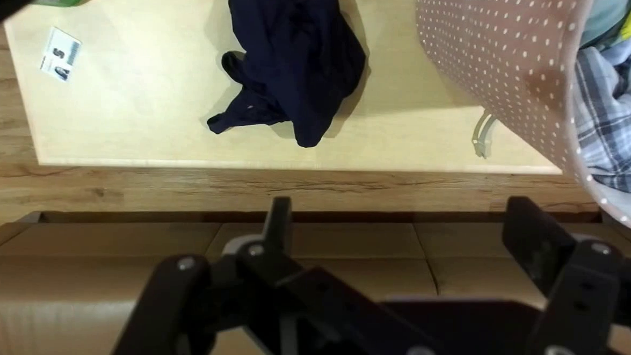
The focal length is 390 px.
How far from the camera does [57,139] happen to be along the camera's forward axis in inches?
31.66

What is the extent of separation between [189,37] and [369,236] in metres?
0.725

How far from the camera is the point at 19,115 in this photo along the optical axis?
1.265 m

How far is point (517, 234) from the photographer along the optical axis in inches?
5.85

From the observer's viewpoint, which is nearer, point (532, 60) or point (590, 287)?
point (590, 287)

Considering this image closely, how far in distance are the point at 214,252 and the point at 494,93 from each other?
908 mm

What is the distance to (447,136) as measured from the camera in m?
0.756

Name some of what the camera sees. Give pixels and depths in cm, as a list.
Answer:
- bag [491, 44]: 40.4 cm

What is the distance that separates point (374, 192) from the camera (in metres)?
1.277

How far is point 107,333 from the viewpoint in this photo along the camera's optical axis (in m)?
0.964

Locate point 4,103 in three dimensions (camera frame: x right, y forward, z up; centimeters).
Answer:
(-96.6, 125.4, 23.1)

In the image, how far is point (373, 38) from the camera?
701 mm

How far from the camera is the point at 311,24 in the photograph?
2.016 feet

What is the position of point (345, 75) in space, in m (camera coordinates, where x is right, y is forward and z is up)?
(0.051, 0.665, 0.172)

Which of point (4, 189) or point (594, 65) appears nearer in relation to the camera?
point (594, 65)

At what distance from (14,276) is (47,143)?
0.422 m

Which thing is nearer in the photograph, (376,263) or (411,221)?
(376,263)

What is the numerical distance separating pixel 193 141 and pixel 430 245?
28.41 inches
